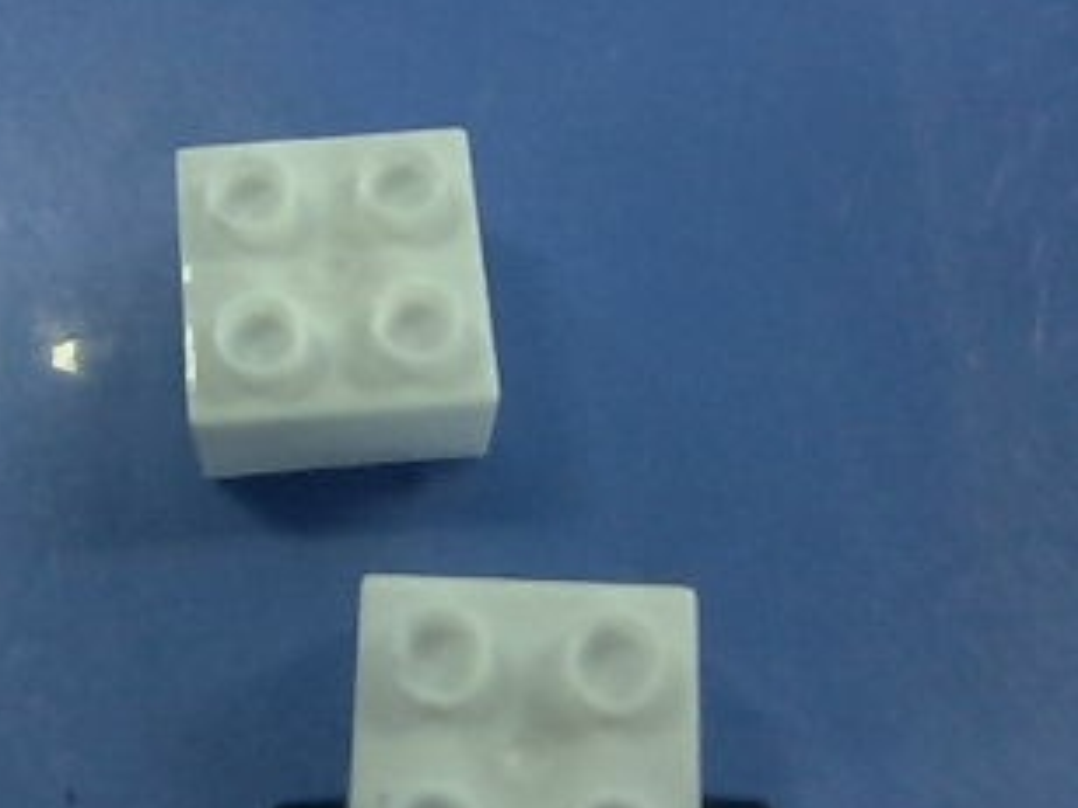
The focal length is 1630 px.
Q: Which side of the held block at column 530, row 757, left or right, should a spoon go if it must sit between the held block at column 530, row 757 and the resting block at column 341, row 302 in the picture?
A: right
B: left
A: B: left
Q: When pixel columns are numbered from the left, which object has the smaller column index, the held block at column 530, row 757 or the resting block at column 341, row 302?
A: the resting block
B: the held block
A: A: the resting block
